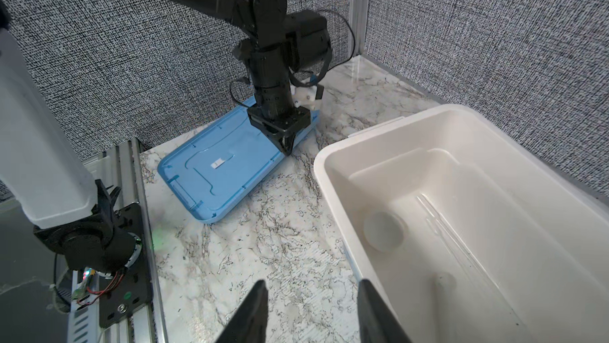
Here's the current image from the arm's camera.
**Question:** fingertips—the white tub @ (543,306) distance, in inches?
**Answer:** 14.2

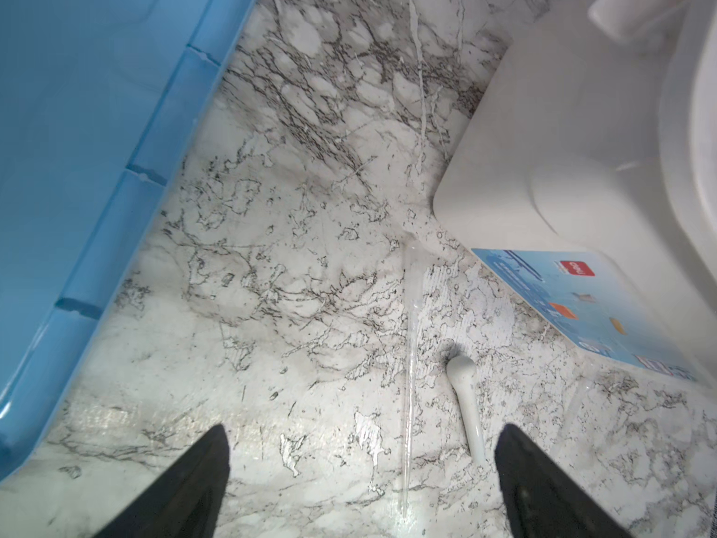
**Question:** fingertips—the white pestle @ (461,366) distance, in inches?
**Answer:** 7.4

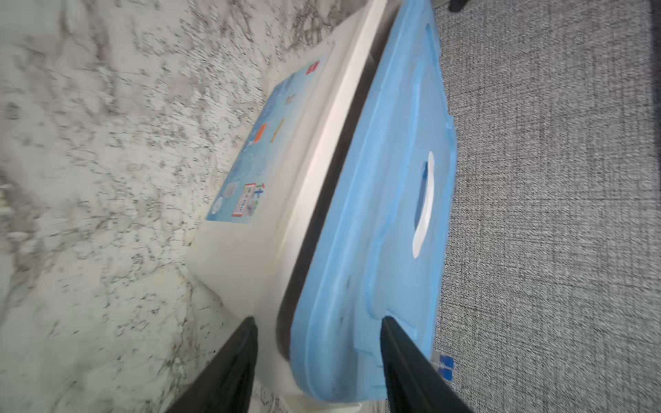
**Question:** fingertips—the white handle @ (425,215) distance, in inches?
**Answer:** 6.6

